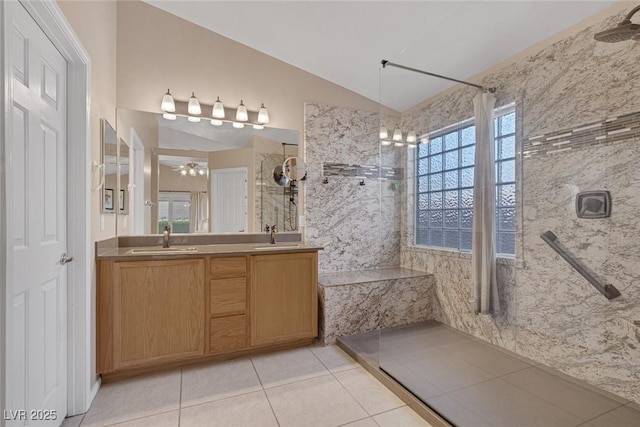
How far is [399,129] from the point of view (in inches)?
136

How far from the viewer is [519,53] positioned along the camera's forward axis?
234 centimetres

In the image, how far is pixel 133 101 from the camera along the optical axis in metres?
2.56

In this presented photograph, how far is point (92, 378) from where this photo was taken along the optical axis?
6.15 ft

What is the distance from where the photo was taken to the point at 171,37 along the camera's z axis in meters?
2.67

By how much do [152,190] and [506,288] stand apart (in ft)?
10.5

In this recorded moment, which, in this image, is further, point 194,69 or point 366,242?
point 366,242

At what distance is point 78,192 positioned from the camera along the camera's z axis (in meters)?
1.71

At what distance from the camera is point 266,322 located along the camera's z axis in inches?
97.0

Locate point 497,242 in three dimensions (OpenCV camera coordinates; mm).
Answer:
(1505, 246, 2492)

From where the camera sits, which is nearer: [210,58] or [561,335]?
[561,335]

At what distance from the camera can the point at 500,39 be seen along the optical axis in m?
2.31

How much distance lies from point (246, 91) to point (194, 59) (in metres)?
0.53

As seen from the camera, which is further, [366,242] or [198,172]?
[366,242]

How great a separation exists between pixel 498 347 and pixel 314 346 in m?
1.57

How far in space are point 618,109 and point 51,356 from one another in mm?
3507

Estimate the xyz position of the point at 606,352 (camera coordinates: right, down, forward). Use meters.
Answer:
(1.82, 0.88, 1.87)

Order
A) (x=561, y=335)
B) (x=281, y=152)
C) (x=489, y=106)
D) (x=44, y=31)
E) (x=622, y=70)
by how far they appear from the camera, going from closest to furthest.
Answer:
(x=44, y=31), (x=622, y=70), (x=561, y=335), (x=489, y=106), (x=281, y=152)

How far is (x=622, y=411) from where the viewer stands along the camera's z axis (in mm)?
1712

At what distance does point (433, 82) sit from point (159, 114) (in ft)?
8.56

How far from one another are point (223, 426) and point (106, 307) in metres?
1.12

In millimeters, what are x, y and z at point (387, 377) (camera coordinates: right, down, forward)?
(474, 1153, 2066)

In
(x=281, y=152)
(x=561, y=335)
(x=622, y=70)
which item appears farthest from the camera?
(x=281, y=152)
